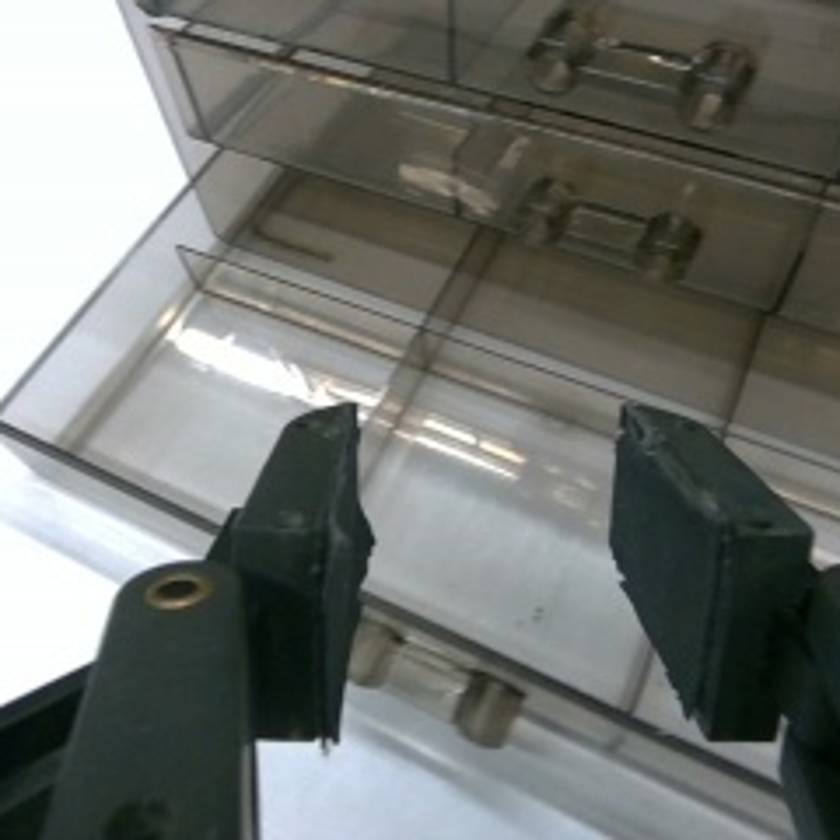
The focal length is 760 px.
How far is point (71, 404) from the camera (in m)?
0.20
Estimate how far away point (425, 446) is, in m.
0.19
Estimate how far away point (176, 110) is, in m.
0.19
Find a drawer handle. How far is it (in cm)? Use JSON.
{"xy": [572, 54], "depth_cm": 12.3}
